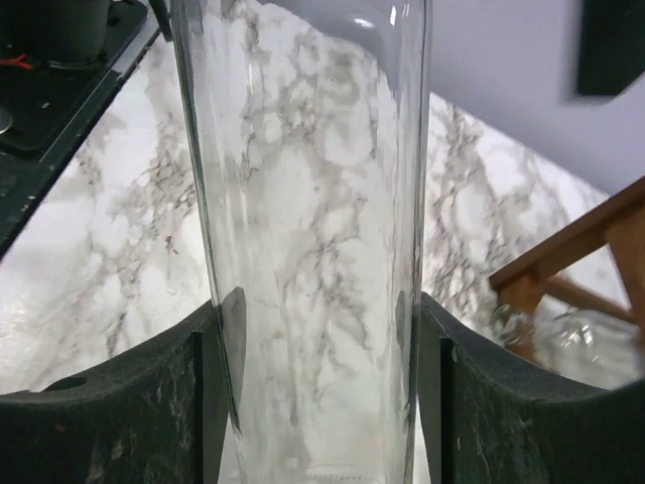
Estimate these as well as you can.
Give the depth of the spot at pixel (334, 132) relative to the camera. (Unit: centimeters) ~8.8 cm
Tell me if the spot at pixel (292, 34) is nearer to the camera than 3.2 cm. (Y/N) N
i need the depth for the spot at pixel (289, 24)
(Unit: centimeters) ~8.0 cm
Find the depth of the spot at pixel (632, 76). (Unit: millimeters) ~112 mm
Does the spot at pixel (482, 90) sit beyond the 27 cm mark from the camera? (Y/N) Y
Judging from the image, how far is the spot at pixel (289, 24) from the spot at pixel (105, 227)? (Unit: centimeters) ~23.5 cm
